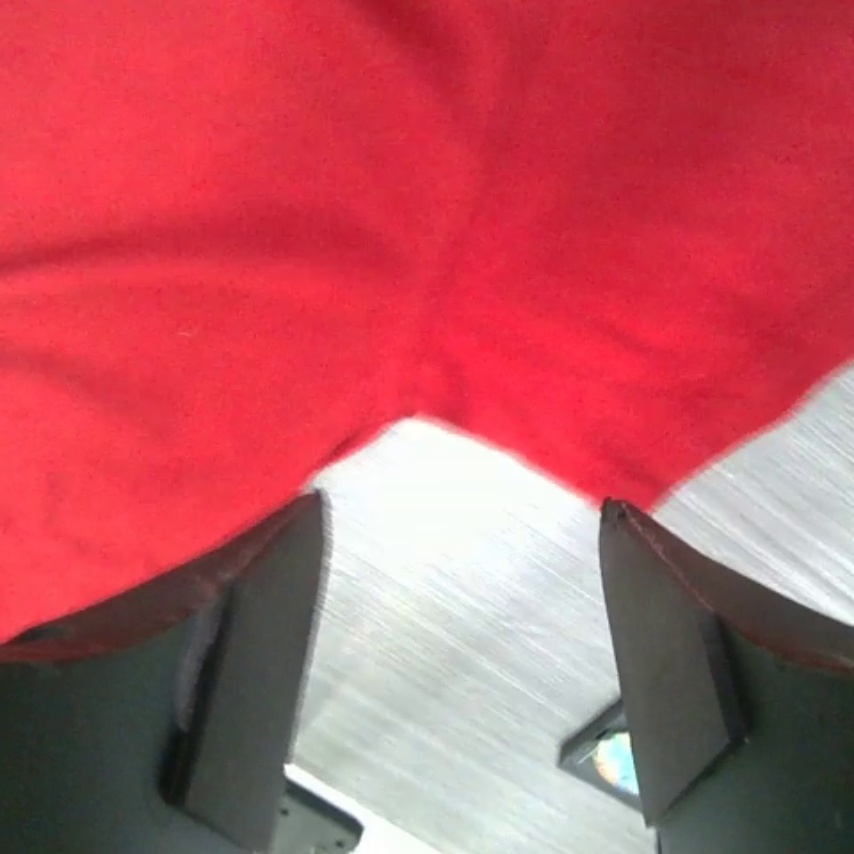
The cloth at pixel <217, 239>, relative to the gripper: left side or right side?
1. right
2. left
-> 2. left
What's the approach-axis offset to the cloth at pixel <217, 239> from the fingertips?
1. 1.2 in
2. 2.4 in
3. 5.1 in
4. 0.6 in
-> 3. 5.1 in
